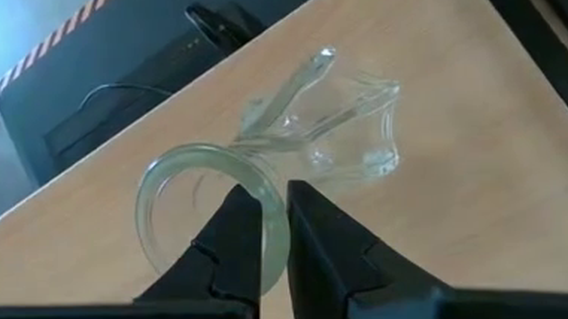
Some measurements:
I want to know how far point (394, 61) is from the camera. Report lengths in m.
0.229
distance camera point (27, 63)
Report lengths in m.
1.479
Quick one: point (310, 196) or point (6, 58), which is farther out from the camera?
point (6, 58)
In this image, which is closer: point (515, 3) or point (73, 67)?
point (515, 3)
